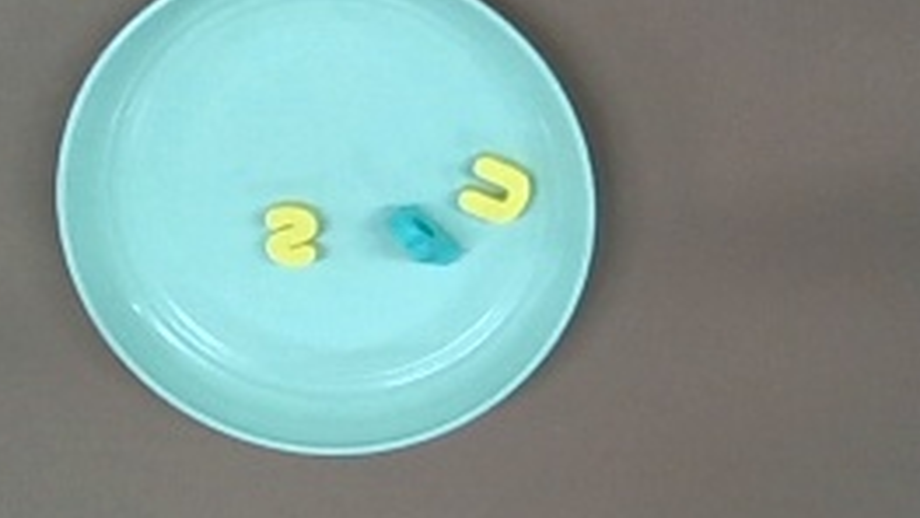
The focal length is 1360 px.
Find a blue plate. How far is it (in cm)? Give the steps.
Position in the image: (330, 78)
Edge pixels: (61, 203), (592, 203)
Size in the image = 592 - 61 = 531 px
True size ≈ 19.6 cm
Depth = focal length · true size / size in the image = 1360 · 19.6 / 531 = 50.2 cm
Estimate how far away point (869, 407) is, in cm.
56.1
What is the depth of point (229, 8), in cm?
48.8
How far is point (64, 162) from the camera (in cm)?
48.6
